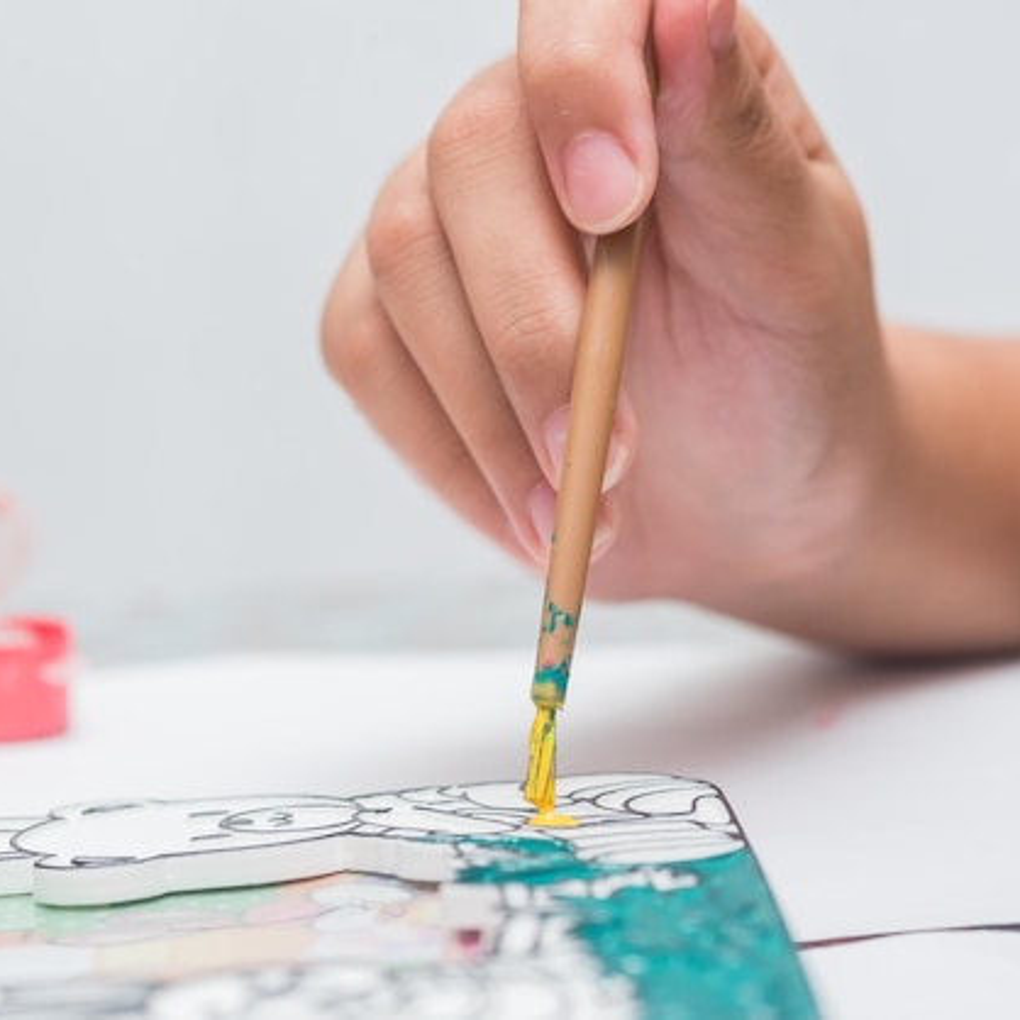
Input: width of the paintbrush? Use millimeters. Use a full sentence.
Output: Edge to edge, the paintbrush spans 5 millimeters.
